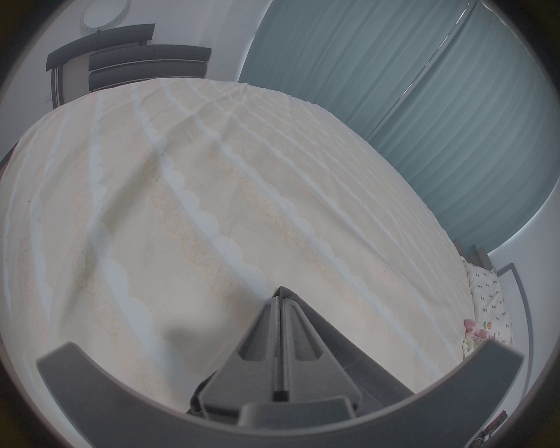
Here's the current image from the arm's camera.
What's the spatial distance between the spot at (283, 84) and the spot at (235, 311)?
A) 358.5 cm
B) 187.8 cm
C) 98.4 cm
B) 187.8 cm
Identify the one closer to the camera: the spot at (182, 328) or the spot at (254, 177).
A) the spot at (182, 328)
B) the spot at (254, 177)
A) the spot at (182, 328)
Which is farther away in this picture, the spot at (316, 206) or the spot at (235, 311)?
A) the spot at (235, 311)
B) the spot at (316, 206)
B) the spot at (316, 206)
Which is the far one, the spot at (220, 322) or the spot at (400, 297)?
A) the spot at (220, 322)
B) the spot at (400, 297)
B) the spot at (400, 297)
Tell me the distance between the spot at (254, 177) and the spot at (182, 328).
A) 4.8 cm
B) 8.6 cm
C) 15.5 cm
C) 15.5 cm
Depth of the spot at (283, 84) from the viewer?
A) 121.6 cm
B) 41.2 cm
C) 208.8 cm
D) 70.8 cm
A) 121.6 cm
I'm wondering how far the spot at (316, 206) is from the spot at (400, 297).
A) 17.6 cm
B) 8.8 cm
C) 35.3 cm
A) 17.6 cm
